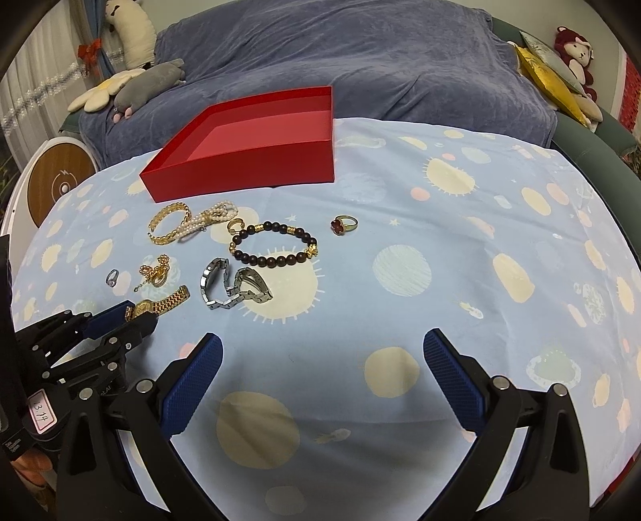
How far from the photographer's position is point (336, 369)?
142mm

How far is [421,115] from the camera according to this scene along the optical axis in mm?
686

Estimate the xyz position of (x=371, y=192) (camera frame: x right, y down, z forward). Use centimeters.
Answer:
(5.1, -6.8, 23.9)

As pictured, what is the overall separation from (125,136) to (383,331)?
1263mm

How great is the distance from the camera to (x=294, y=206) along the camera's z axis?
23.5cm

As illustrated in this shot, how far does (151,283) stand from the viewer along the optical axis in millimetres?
191

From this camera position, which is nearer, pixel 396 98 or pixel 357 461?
pixel 357 461

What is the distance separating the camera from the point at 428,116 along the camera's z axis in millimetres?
684

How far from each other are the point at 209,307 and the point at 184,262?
0.203ft

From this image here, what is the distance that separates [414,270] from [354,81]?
0.76 metres

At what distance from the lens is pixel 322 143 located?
0.702 feet

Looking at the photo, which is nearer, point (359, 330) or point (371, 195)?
point (359, 330)

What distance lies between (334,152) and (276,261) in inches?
6.85

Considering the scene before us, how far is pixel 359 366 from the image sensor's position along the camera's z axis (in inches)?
5.58

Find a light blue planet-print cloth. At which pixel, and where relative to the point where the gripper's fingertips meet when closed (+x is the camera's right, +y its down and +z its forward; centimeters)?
(440, 261), offset (9.6, -3.6, 5.5)

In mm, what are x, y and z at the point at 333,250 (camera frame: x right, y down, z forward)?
(11, -8, 199)

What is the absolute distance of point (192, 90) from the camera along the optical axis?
74.7 centimetres

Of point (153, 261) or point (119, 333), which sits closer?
point (119, 333)
